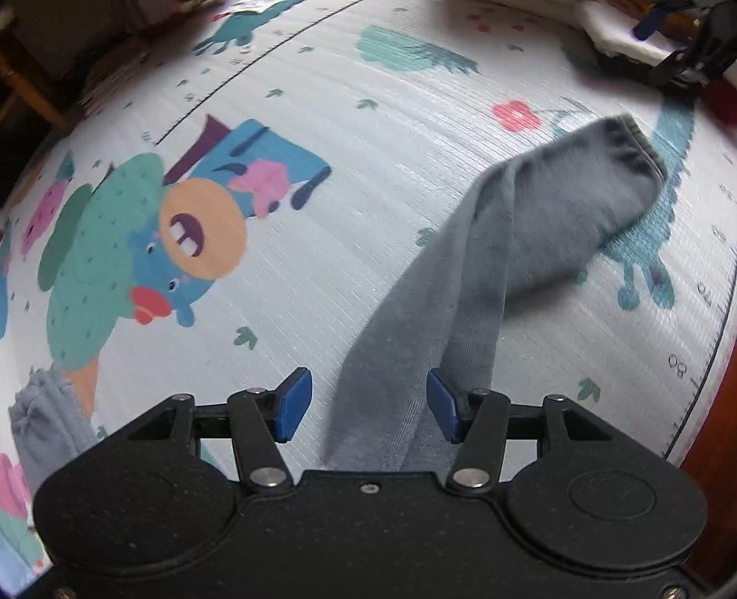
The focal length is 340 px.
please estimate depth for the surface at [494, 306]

Approx. 27.6 centimeters

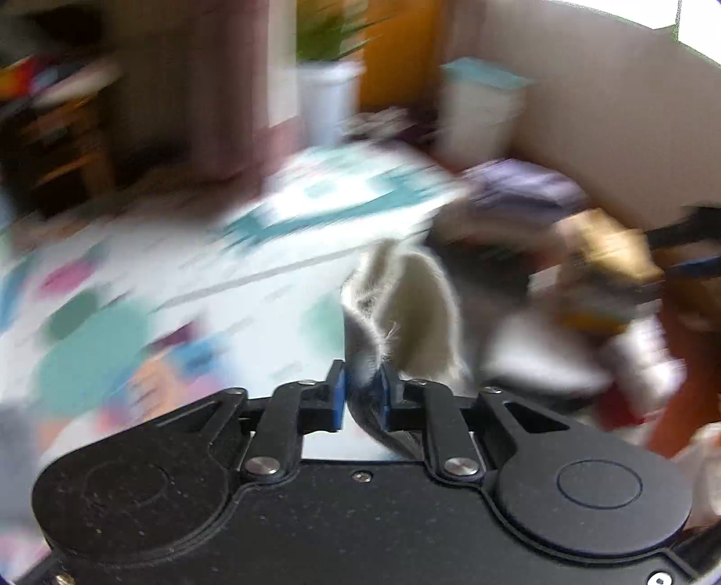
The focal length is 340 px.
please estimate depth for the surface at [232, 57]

Approx. 60.1 centimeters

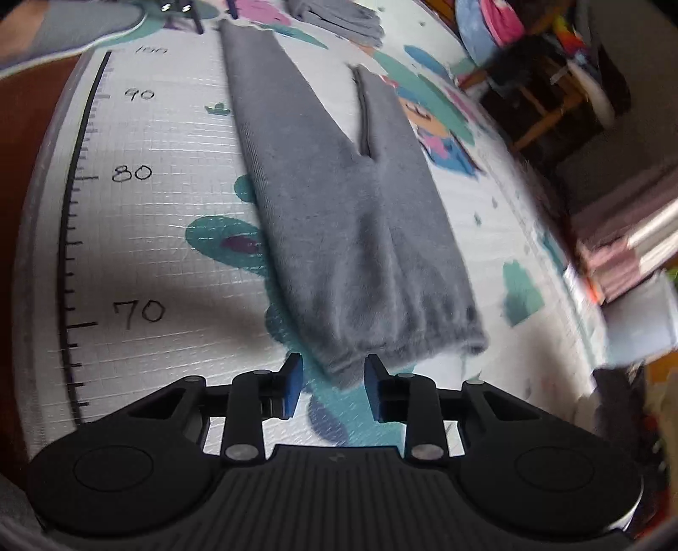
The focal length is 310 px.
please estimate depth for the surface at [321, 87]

Approx. 36.9 centimeters

